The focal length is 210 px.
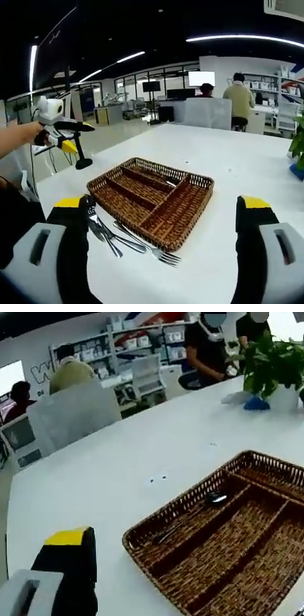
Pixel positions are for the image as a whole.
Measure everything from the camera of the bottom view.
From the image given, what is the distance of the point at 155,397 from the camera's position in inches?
113.45

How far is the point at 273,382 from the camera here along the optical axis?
0.590 metres

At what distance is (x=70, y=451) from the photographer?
0.877 metres

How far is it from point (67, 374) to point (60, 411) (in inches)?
45.84

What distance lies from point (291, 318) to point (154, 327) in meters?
3.562

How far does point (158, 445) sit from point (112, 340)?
4936mm

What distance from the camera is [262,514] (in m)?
0.333

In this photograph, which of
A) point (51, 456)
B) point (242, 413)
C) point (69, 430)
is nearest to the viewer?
point (242, 413)

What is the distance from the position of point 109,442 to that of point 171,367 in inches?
94.65

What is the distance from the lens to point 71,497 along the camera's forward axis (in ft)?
1.868

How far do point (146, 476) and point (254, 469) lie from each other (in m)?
0.284

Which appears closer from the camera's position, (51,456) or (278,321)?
(51,456)

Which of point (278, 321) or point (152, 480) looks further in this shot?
point (278, 321)

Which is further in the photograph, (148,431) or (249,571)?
(148,431)

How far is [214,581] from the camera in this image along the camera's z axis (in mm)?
229

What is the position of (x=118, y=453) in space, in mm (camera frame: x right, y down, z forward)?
(-122, -38, 736)

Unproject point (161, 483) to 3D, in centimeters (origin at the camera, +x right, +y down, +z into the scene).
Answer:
(2.3, 5.0, 51.8)

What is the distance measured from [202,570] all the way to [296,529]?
0.580ft

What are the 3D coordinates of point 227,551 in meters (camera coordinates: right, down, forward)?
(0.117, 0.148, 0.299)

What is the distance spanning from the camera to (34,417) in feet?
3.004

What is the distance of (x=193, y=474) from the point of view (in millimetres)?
510

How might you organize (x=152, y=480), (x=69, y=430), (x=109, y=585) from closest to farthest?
1. (x=109, y=585)
2. (x=152, y=480)
3. (x=69, y=430)

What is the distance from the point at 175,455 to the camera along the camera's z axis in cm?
61.3
